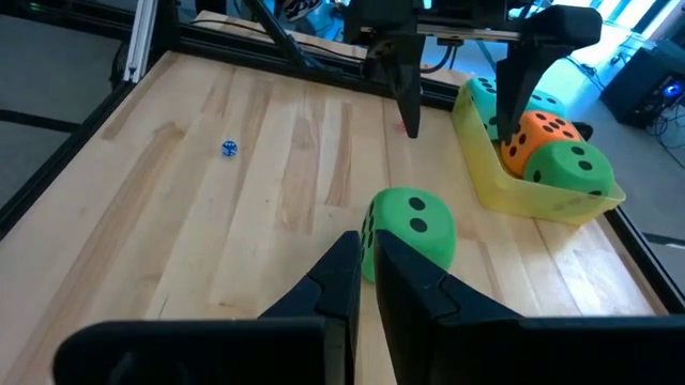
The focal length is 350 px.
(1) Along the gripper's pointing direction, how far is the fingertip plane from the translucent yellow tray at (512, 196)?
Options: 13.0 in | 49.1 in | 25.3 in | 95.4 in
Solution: 13.0 in
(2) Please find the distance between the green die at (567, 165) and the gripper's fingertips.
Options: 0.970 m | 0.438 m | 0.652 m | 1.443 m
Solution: 0.438 m
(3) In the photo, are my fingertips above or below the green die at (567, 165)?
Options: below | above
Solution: below
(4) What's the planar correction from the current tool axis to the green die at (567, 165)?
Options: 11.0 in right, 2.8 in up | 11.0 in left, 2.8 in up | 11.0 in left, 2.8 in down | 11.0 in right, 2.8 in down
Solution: 11.0 in right, 2.8 in down
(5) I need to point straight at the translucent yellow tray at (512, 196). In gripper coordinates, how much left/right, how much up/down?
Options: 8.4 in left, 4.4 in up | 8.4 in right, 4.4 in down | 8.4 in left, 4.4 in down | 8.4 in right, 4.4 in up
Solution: 8.4 in right, 4.4 in down
